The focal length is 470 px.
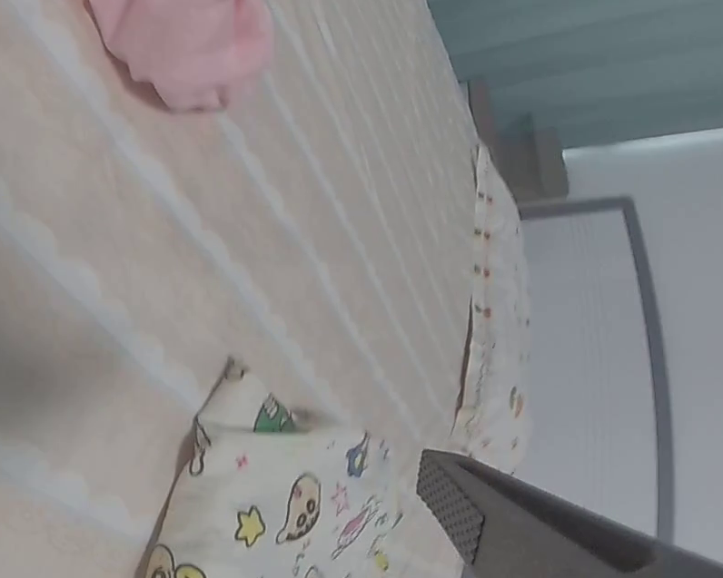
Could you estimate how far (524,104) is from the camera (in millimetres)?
1672

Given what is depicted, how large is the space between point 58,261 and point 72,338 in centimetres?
3.5

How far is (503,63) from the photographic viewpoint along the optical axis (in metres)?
1.53

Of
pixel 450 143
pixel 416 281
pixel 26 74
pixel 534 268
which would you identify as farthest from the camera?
pixel 534 268

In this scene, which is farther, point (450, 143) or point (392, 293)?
point (450, 143)

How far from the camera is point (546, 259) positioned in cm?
148.9

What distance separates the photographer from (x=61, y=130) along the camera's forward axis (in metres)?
0.17

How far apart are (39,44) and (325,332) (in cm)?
30.4

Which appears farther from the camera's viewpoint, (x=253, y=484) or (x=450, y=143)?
(x=450, y=143)

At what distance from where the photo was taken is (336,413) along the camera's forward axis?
41.7cm

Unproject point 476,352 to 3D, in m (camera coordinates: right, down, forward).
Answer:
(0.220, 0.120, 0.932)

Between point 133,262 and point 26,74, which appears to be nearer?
point 26,74

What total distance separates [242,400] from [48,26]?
0.22 meters

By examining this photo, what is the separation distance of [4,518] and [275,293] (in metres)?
0.22

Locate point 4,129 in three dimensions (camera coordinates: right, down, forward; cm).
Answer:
(-14.0, -6.4, 14.4)

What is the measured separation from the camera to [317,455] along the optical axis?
0.29 meters

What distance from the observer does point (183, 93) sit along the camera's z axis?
0.21 metres

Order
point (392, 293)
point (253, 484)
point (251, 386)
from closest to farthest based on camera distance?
point (253, 484) → point (251, 386) → point (392, 293)

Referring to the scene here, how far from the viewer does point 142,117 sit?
21.7cm

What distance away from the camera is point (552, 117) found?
5.548ft

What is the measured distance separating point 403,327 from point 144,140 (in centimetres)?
43.6

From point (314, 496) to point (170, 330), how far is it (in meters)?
0.14

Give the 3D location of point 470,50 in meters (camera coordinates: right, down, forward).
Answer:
(0.406, -0.776, 1.513)
